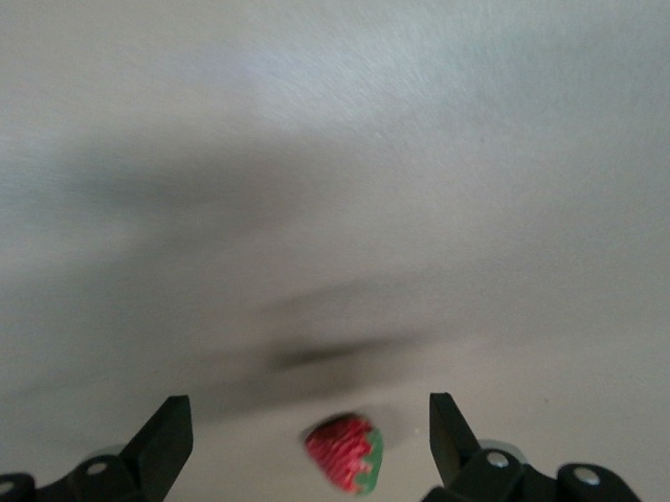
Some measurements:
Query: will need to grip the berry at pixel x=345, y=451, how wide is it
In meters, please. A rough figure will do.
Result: 0.03m
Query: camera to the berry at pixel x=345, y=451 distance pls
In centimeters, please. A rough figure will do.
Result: 18cm
